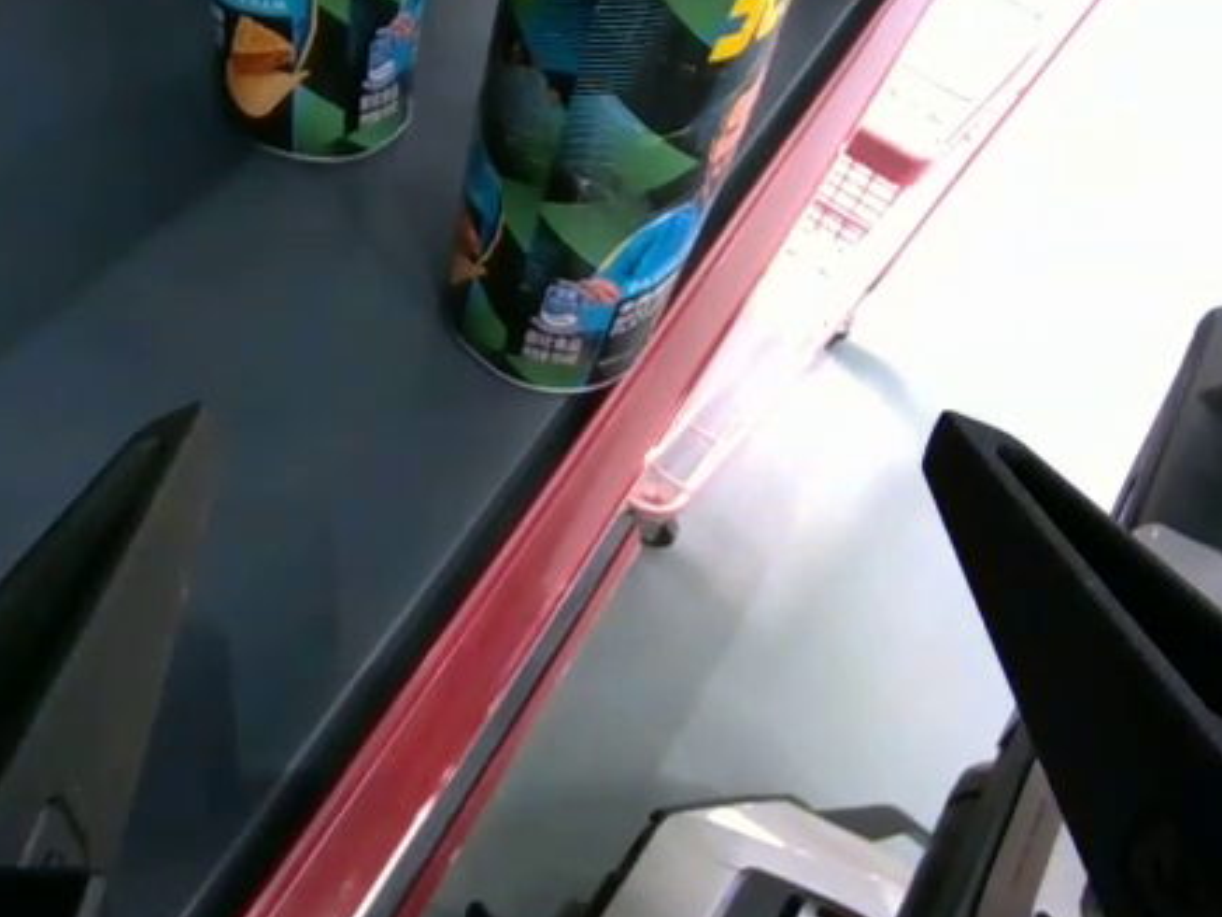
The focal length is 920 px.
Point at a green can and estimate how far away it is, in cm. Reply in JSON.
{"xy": [632, 40], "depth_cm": 18.5}
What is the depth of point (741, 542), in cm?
137.0
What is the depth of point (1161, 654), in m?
0.087
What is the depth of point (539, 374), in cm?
27.1
